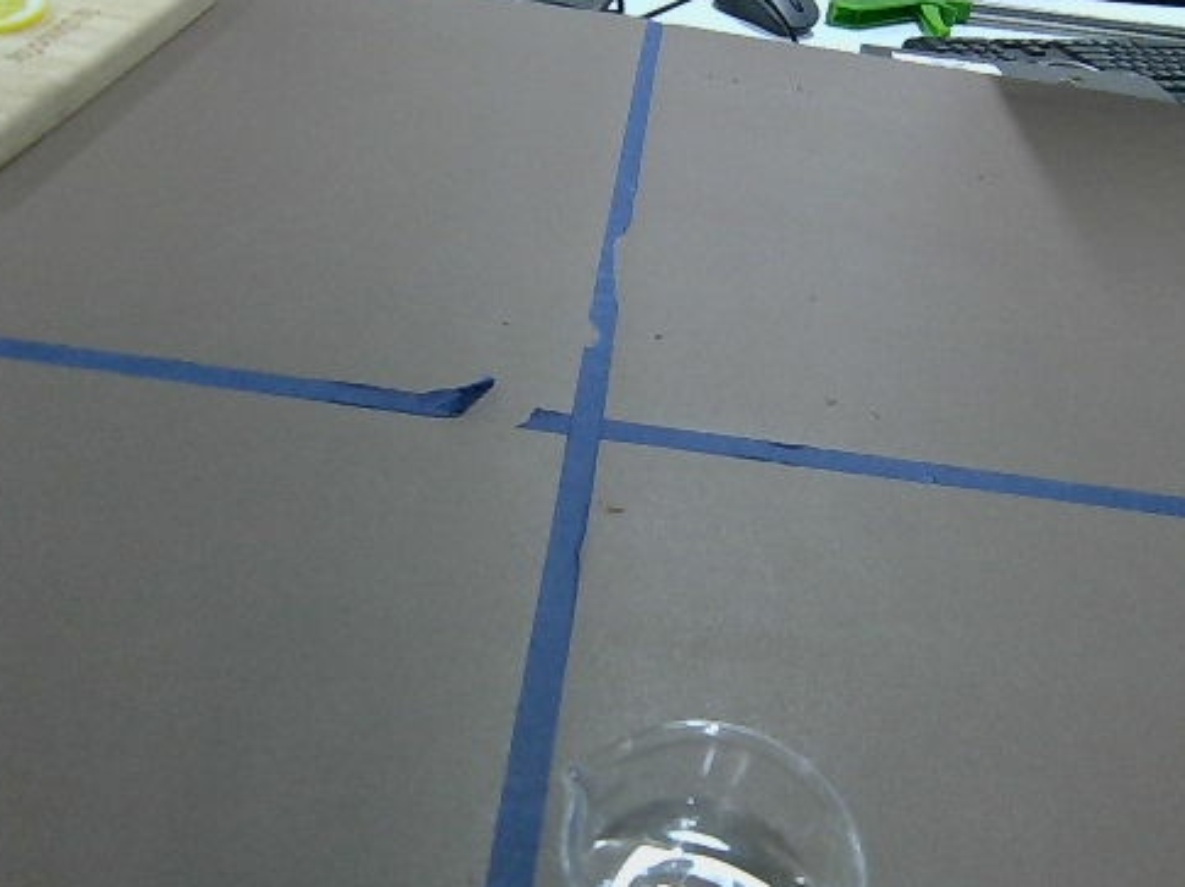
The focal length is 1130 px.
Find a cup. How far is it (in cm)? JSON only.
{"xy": [712, 866], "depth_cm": 24.1}
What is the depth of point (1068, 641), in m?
0.315
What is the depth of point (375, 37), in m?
0.596
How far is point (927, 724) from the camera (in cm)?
28.5
